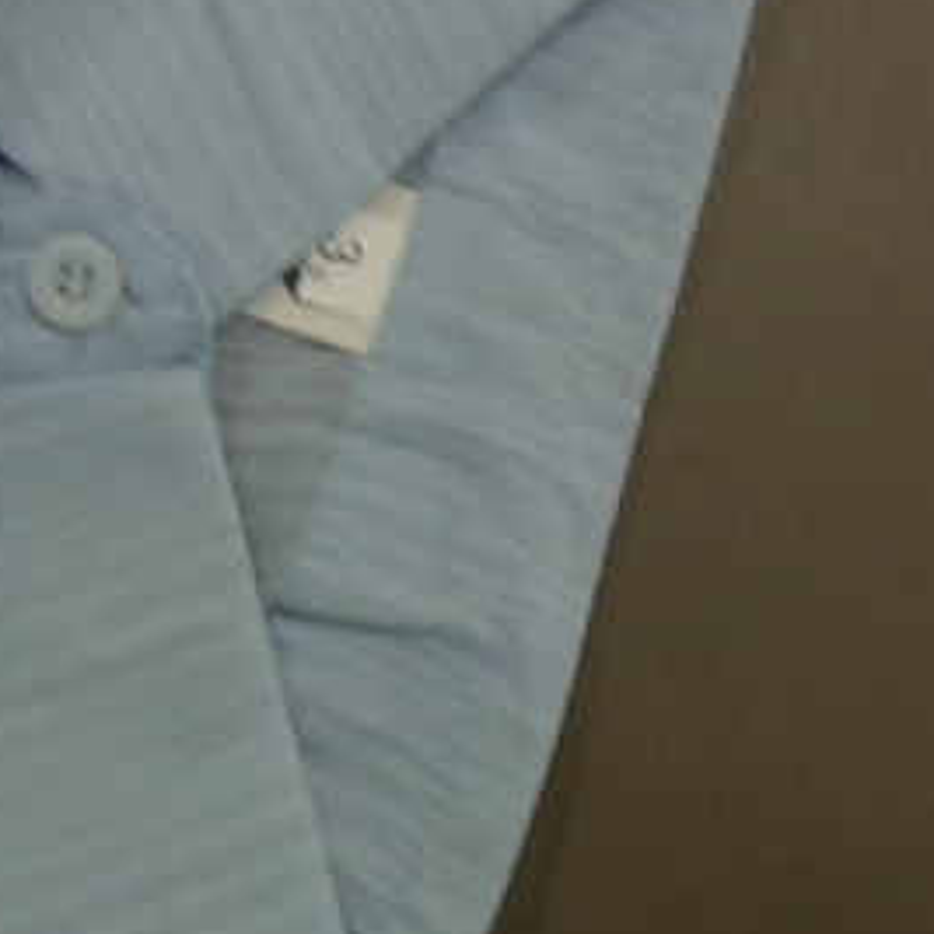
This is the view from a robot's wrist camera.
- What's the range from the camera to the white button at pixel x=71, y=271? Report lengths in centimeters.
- 21.4 cm or so.
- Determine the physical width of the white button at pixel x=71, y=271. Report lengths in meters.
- 0.012 m
